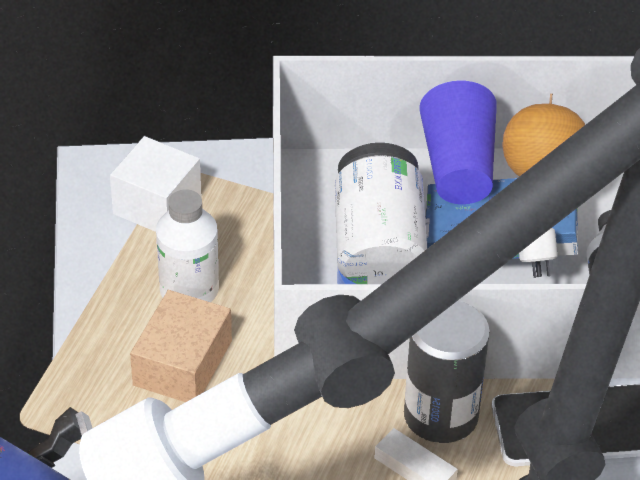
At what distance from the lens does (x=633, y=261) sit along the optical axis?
137.2 cm

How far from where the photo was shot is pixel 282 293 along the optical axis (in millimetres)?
1648

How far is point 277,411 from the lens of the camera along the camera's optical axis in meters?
1.335

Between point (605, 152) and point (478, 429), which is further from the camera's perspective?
point (478, 429)

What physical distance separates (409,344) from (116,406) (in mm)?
272

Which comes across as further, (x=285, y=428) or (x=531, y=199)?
(x=285, y=428)

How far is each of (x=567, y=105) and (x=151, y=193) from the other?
418mm

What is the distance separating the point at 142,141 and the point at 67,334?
21.3 centimetres

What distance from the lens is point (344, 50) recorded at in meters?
3.077

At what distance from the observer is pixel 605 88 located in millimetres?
1881

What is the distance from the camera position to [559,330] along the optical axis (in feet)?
5.545

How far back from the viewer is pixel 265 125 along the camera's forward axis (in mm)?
2954

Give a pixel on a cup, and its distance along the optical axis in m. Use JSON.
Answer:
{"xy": [460, 139], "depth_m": 1.777}

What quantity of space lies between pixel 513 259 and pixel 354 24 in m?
1.344

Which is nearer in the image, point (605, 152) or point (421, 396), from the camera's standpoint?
point (605, 152)

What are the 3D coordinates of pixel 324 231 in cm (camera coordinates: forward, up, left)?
(185.4, 0.8, -0.4)

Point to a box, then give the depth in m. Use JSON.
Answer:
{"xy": [151, 181], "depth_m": 1.824}

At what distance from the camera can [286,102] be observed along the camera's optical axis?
6.188ft

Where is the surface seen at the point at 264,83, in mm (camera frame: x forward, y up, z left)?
(3020, 244, 87)
